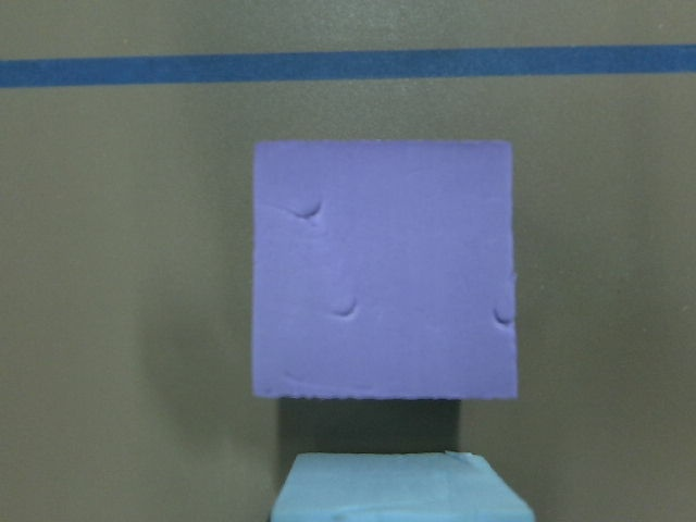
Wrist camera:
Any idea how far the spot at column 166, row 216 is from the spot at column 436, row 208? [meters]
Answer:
Roughly 0.106 meters.
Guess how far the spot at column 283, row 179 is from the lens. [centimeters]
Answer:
Roughly 11.8 centimeters.
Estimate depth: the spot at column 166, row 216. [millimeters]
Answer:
Roughly 180 millimeters.
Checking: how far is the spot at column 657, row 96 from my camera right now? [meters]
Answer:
Roughly 0.177 meters.
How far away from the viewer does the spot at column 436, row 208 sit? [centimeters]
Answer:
Roughly 11.7 centimeters.
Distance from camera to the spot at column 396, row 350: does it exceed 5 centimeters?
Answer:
Yes.
